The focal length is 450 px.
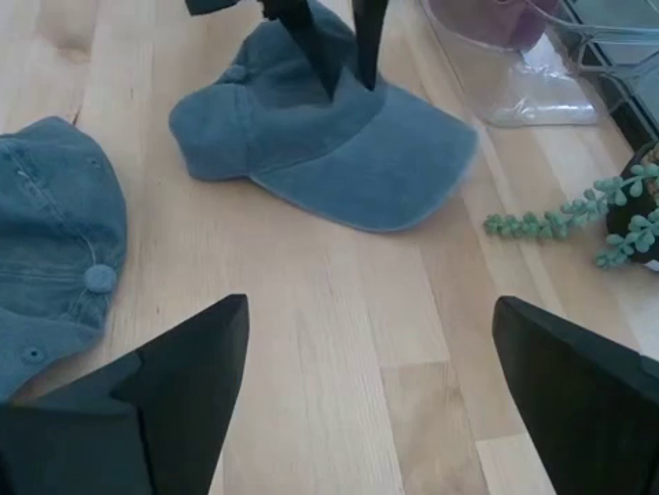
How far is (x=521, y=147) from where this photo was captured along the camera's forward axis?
39.2 centimetres

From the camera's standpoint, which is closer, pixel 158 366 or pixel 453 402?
pixel 158 366

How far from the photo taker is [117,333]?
0.259 m

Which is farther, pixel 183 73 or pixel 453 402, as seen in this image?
pixel 183 73

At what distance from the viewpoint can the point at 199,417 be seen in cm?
7.6

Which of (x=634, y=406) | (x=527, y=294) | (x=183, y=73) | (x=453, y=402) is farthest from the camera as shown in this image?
(x=183, y=73)

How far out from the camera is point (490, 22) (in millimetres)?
436

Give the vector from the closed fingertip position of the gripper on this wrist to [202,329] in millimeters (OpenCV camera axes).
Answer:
(-36, -4, -25)

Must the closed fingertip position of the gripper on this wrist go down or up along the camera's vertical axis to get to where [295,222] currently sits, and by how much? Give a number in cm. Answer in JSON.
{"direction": "up", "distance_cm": 3.7}

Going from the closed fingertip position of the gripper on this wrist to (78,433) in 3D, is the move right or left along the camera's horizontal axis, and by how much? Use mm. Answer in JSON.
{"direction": "left", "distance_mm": 37}

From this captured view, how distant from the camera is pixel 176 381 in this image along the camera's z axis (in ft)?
0.218

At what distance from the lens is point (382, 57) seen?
1.401ft

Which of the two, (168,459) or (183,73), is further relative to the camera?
(183,73)

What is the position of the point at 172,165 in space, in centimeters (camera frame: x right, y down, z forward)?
(-11.4, -5.9, 32.4)

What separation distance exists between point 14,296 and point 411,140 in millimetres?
262

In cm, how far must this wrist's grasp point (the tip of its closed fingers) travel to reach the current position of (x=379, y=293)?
19.1

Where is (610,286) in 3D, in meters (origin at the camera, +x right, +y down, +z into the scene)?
(0.211, 0.029, 0.330)

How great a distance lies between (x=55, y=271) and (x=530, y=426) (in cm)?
25.9

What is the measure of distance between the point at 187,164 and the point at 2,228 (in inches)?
4.52

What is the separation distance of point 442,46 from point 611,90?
16.3 centimetres

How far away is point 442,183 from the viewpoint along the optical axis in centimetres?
31.7

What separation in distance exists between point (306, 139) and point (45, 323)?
18.5 cm

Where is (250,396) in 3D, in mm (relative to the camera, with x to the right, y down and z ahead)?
(-45, 84, 252)

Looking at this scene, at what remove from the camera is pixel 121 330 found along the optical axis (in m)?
0.260

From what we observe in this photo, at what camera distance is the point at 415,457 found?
25.0cm

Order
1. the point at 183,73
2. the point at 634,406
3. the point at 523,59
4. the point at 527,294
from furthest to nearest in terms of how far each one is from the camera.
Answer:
the point at 523,59 > the point at 183,73 > the point at 527,294 > the point at 634,406

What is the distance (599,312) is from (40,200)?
1.213 ft
